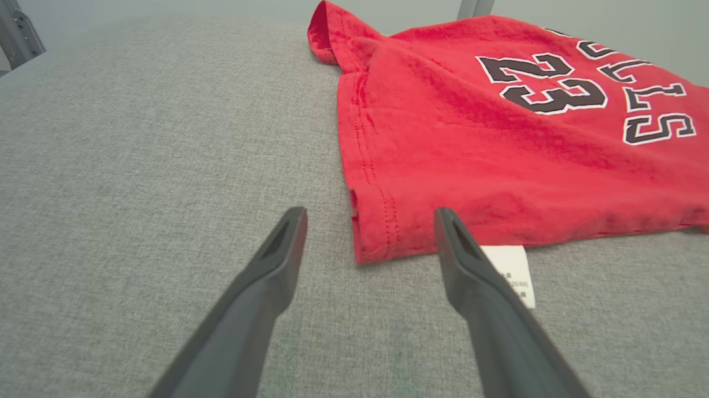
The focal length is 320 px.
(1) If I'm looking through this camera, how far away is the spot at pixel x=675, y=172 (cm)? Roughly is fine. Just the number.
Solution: 21
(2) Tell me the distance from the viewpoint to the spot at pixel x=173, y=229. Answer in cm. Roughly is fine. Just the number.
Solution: 16
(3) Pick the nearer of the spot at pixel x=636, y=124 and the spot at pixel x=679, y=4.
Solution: spot at pixel x=636, y=124
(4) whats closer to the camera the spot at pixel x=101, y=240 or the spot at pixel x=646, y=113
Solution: spot at pixel x=101, y=240
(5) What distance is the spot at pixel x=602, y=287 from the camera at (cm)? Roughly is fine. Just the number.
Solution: 16
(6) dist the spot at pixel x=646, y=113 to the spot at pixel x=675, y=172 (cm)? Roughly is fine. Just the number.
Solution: 6
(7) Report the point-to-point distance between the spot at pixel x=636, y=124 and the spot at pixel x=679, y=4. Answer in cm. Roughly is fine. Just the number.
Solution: 68
